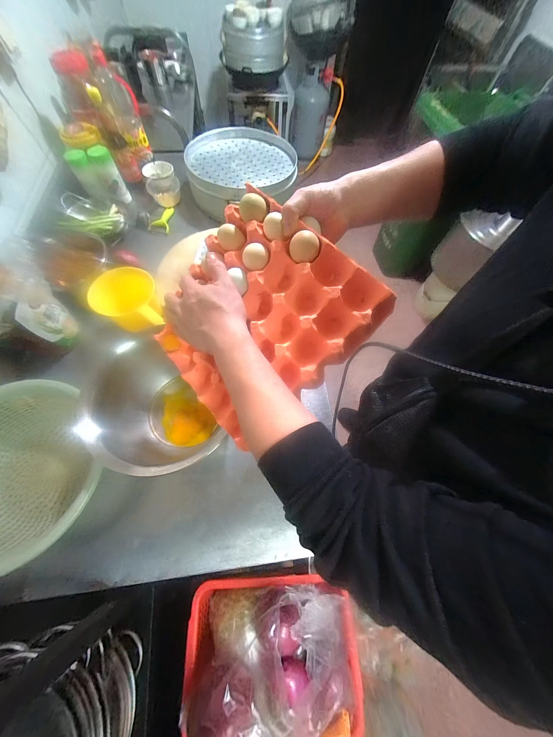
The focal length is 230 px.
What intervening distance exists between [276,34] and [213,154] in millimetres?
1349

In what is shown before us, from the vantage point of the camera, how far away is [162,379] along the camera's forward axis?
57.8 cm

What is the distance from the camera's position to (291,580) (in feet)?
1.55

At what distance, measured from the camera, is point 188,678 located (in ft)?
1.27

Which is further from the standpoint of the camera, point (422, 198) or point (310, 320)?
point (422, 198)

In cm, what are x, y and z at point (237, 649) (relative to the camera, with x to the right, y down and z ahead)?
(-6.9, 50.2, 41.9)

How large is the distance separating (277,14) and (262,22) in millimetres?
161

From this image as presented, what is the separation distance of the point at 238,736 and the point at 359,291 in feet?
2.15

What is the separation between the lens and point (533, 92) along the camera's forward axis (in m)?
1.55

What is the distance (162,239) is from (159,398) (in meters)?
0.56

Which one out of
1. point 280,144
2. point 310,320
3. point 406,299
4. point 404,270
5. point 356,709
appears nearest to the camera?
point 310,320

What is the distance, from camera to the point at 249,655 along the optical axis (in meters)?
0.41

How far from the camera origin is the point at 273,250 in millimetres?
322

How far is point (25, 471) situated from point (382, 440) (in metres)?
0.72

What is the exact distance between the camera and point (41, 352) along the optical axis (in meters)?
0.59

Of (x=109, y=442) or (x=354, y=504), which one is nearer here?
(x=354, y=504)

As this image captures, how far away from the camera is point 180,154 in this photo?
1004mm

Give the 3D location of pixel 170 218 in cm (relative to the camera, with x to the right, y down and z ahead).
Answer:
(-37.2, -52.8, 82.5)

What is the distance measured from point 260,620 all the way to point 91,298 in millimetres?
714

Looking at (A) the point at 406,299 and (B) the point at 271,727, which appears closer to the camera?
(B) the point at 271,727

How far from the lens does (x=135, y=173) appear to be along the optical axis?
849 mm

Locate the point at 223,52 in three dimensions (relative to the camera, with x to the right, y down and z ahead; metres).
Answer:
(-0.321, -1.918, 1.423)

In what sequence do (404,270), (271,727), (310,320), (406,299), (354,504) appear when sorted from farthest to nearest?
(406,299), (404,270), (271,727), (310,320), (354,504)
